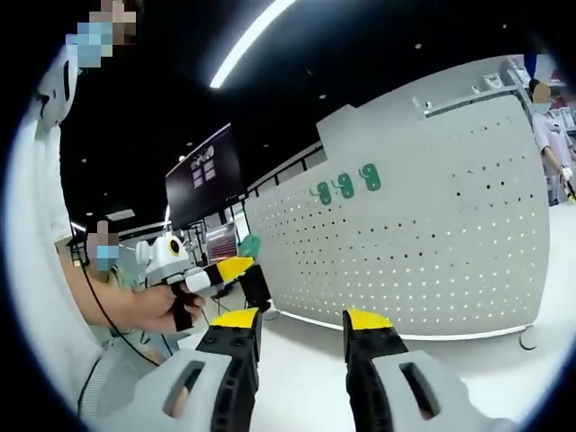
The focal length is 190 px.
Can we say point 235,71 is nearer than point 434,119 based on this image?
No

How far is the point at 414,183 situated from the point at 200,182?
2.828ft

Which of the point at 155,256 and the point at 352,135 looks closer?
the point at 155,256

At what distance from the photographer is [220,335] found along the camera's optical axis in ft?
0.231

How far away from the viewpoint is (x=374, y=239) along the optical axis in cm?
30.4

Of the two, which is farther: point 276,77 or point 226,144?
point 276,77

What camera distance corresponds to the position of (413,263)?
260mm

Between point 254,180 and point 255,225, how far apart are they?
4554 mm

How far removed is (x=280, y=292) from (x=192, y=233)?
465.2 cm

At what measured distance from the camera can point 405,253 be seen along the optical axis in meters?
0.269

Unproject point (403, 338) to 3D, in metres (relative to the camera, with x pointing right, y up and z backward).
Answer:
(0.205, -0.230, -0.281)

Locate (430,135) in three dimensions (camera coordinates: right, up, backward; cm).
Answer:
(18.7, 12.3, -20.3)

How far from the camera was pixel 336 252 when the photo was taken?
370 millimetres

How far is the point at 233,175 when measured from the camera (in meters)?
0.719

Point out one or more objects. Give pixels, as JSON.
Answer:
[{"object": "white tabletop", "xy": [504, 360]}]

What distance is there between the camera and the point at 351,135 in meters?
2.662

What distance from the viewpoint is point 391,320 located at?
0.984 ft

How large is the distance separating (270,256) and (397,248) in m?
0.358
